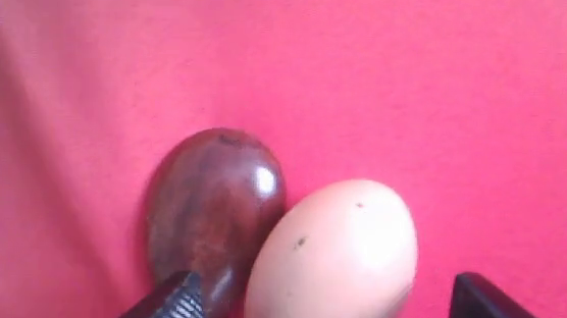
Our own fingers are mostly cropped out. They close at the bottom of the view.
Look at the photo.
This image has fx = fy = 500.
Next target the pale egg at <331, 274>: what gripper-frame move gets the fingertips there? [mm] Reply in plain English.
For the jaws to reach the pale egg at <331, 274>, they need to travel 0 mm right, 8 mm up and 2 mm forward.
